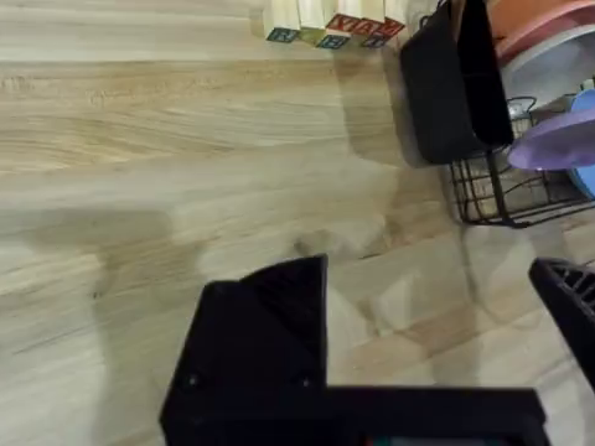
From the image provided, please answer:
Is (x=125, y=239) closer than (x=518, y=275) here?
Yes

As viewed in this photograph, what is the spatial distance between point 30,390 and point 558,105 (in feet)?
2.494

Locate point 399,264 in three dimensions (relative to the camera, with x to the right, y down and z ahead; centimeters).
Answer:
(12.1, 4.9, 52.3)

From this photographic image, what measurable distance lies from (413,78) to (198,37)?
0.767 ft

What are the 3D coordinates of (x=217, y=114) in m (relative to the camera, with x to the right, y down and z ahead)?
(-0.078, -0.107, 0.453)

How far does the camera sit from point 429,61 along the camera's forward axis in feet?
1.540

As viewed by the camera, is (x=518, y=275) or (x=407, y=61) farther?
(x=518, y=275)

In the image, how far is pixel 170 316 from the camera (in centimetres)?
41.0

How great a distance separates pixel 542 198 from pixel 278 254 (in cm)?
43.0

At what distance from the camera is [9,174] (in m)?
0.374

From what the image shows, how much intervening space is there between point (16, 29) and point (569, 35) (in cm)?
52.6

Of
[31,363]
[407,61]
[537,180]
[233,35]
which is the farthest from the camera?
[537,180]

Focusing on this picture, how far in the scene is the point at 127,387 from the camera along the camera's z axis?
38.8 cm

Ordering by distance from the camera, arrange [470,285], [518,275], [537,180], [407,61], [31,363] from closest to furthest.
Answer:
1. [31,363]
2. [407,61]
3. [470,285]
4. [518,275]
5. [537,180]

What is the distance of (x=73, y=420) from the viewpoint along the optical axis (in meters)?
0.370

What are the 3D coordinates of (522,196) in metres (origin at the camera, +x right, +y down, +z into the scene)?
(0.323, -0.038, 0.626)

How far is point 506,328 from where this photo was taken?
0.582 meters

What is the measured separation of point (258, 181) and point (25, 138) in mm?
198

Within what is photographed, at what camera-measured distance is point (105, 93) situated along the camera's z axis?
1.354ft

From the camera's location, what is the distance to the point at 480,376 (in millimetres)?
552

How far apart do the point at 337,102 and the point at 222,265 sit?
22.8 centimetres

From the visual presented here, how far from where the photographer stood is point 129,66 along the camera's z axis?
424mm

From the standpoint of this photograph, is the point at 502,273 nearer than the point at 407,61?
No
